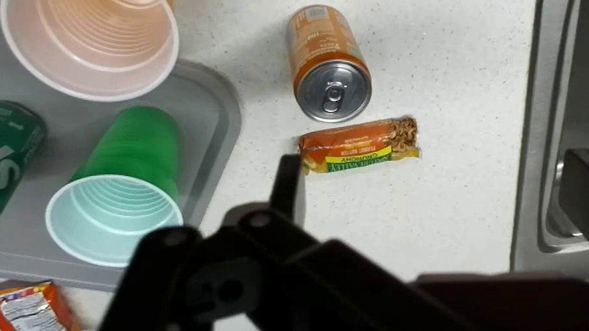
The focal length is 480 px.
With a gradient filter shading the lower part of the frame, which of the green cup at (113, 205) or the snack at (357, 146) receives heavier shading?
the green cup

Which way do you tap the snack, right or left in this view, to open the gap between it and the green cup?
right

To check whether a tray fits between them, you run a ruler from the green cup toward the snack. Which way in the picture does it point, left or right?
right

Going from the bottom of the image toward the top, which do you get to later: the snack or the green cup?
the snack

